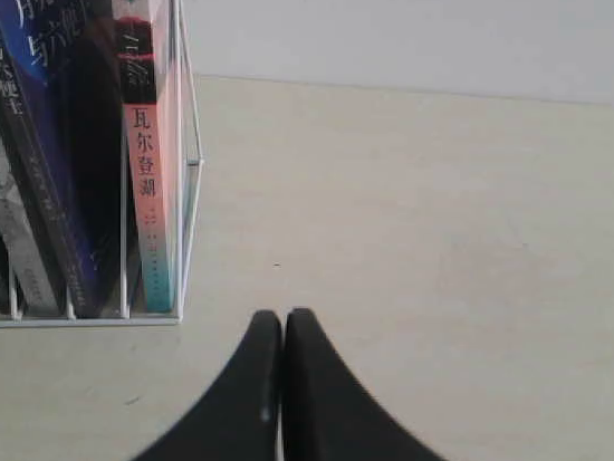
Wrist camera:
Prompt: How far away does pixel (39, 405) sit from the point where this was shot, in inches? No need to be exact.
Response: 12 in

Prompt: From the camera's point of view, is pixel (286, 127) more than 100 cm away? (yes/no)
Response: No

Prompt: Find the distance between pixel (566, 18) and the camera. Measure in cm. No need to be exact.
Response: 60 cm

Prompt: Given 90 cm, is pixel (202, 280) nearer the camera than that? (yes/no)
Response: Yes

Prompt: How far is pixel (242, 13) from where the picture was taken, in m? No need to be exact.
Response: 0.60 m

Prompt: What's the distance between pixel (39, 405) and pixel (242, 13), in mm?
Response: 459 mm

